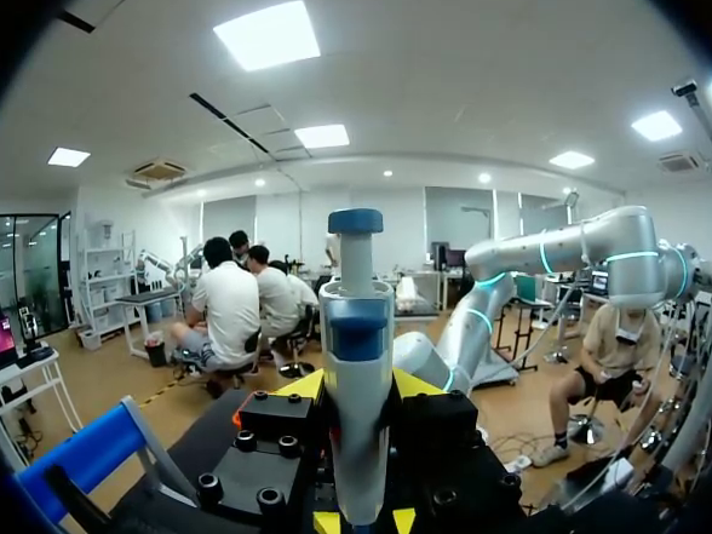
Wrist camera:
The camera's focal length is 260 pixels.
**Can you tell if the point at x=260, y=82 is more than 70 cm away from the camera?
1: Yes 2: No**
1

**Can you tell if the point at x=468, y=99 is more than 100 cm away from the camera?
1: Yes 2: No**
1

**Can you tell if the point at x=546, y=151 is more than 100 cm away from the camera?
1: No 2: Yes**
2

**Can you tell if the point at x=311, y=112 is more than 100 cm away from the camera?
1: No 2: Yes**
2

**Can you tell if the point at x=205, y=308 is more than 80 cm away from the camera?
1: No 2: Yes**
2

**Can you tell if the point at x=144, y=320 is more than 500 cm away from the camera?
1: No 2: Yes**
1

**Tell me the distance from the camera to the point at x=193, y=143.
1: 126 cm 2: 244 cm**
2

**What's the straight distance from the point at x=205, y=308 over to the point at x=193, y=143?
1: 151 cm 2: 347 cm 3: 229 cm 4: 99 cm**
3

